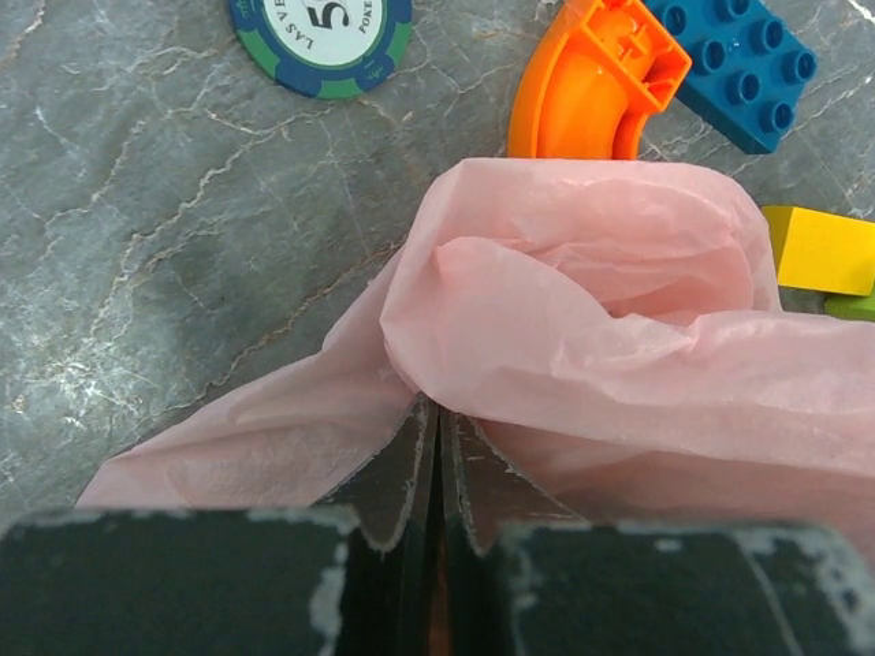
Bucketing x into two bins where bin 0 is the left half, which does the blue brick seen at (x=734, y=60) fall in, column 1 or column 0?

Column 1

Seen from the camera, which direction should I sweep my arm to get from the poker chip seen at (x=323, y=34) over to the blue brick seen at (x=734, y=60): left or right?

Right

